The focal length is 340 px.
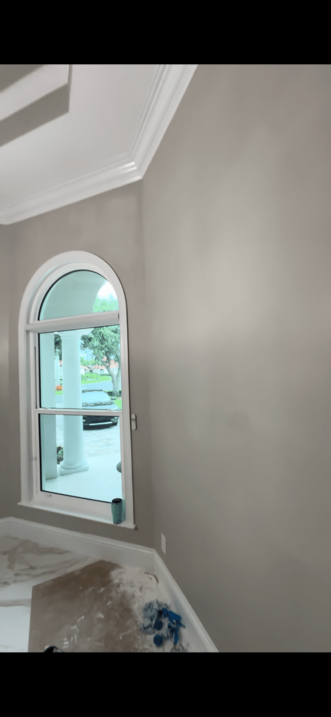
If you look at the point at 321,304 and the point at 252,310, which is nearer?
the point at 321,304

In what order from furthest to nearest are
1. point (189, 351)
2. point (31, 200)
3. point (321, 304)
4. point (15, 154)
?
1. point (31, 200)
2. point (15, 154)
3. point (189, 351)
4. point (321, 304)

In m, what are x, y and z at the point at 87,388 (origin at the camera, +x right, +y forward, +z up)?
(-0.58, 2.50, -0.22)

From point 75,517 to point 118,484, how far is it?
0.42 metres

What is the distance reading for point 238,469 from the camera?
113 centimetres

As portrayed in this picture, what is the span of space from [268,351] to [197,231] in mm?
669

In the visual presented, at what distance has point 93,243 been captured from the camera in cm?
234

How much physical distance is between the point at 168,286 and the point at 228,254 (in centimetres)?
59

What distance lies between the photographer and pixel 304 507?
2.70 feet

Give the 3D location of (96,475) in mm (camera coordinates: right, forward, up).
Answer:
(-504, 2463, -856)

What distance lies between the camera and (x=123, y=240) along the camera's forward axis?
7.26 feet

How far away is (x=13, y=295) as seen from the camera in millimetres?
2744

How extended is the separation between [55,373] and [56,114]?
5.59 ft

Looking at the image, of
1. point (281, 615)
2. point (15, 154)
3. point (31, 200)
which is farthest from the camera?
point (31, 200)

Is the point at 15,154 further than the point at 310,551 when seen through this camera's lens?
Yes

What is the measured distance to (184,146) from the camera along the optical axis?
1.46 m

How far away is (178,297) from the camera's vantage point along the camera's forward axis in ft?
5.19

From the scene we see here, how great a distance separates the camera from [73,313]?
2.55 meters

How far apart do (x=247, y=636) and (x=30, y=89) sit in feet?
8.07

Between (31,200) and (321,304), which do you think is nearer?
(321,304)

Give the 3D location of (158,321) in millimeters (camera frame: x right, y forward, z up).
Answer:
(-42, 1879, 208)

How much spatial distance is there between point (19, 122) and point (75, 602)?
2.68 meters

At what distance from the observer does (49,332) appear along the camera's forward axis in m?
2.65
